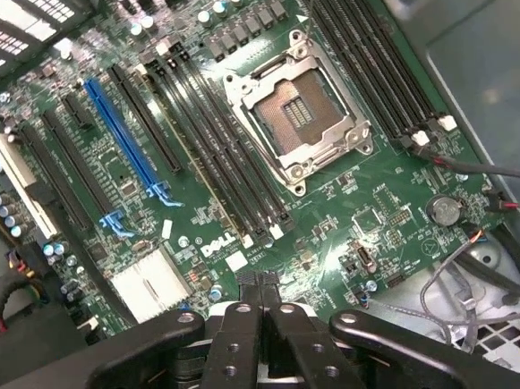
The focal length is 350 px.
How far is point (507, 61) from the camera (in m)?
0.182
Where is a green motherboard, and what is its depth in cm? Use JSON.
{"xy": [353, 230], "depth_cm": 25.6}
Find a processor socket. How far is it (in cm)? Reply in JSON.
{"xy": [297, 111], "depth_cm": 25.3}
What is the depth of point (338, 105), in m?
0.250
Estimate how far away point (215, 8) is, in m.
0.247
